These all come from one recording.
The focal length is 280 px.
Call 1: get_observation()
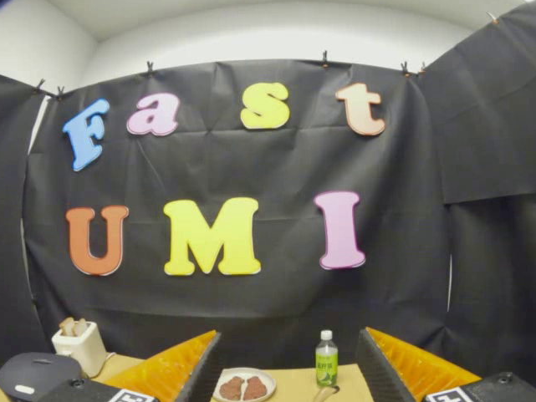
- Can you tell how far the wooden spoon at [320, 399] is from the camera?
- 376 millimetres
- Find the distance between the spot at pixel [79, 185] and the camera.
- 931 millimetres
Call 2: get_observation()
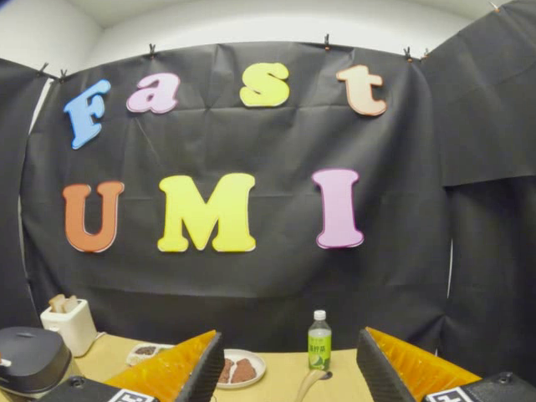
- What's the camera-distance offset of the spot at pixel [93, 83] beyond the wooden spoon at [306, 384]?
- 604 millimetres
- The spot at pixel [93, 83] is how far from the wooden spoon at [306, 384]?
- 1510 millimetres
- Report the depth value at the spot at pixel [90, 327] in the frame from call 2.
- 682 millimetres
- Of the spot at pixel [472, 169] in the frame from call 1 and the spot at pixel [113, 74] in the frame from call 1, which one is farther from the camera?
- the spot at pixel [113, 74] in the frame from call 1
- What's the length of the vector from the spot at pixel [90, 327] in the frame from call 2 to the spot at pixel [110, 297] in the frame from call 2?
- 172 millimetres
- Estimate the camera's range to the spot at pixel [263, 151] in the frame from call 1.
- 997 millimetres
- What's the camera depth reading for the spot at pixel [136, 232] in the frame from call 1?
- 923 millimetres
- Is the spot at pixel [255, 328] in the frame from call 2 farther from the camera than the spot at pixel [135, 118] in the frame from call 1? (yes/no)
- no
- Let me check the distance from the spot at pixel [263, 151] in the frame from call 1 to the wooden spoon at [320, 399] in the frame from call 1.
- 902 millimetres
